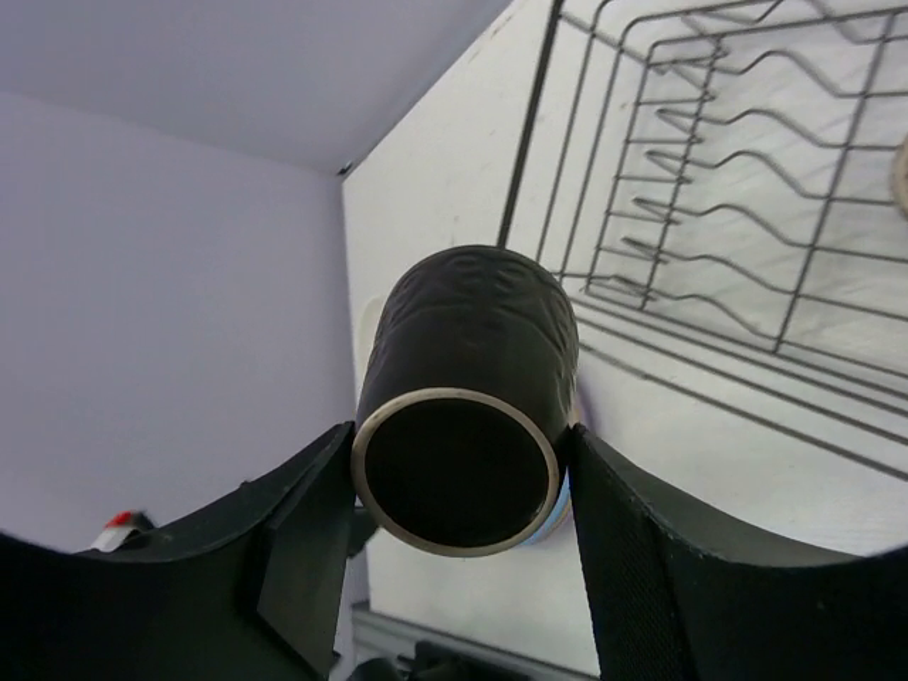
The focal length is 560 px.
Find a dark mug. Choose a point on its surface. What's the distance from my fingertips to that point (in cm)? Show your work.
Where the fingertips would meet: at (460, 416), depth ≈ 14.9 cm
Dark mug: at (461, 426), depth ≈ 12.5 cm
Forward = object depth - fingertip depth = 12.5 - 14.9 = -2.4 cm
Right of the fingertips ≈ 0.1 cm
Down from the fingertips ≈ -0.1 cm
Total distance = √(forward² + right² + down²) = √((-2.4)² + 0.1² + (-0.1)²) = 2.4 cm
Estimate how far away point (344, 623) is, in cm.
85.6
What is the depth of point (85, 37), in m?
0.667
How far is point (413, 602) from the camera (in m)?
0.731
